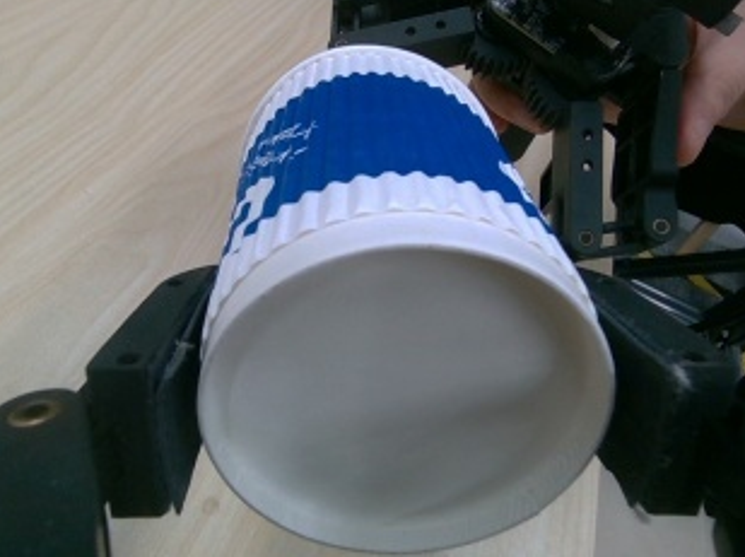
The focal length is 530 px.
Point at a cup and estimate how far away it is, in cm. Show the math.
Pixel: (403, 399)
Edges: (221, 268), (607, 345)
Size in the image = sqrt((607 - 221)^2 + (345 - 268)^2) = 394 px
Physical size ≈ 5.4 cm
Distance from the camera = focal length * physical size / size in the image = 530 * 5.4 / 394 = 7.3 cm
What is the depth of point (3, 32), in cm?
31.2
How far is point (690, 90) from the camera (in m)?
0.17
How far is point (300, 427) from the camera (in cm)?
7.5
